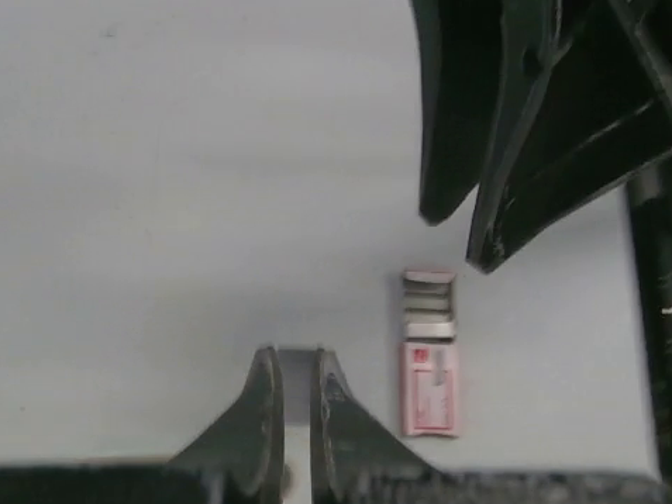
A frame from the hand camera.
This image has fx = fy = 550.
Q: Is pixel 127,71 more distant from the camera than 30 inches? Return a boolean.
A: False
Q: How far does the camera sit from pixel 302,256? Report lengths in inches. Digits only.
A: 16.9
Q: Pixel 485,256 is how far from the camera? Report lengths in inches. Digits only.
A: 8.2
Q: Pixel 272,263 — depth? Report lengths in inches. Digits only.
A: 16.8
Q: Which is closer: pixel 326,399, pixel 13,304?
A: pixel 326,399
